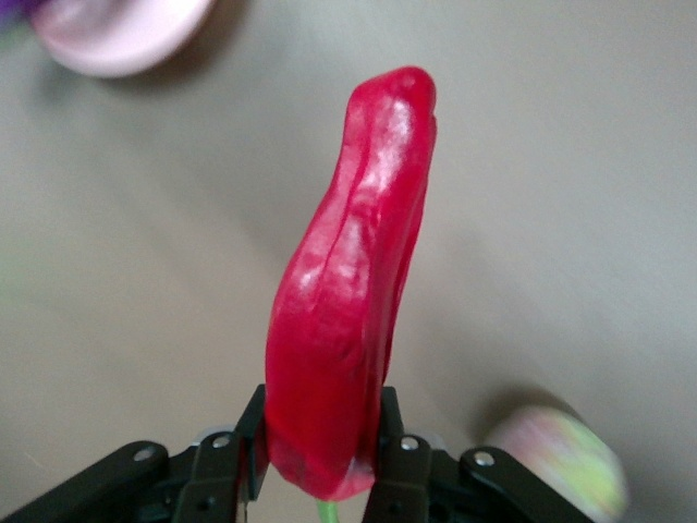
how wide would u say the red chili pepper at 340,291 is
The red chili pepper at 340,291: about 32 mm.
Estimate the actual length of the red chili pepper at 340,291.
122 mm.
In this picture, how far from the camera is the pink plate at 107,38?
The camera is 311 mm from the pink plate at 107,38.
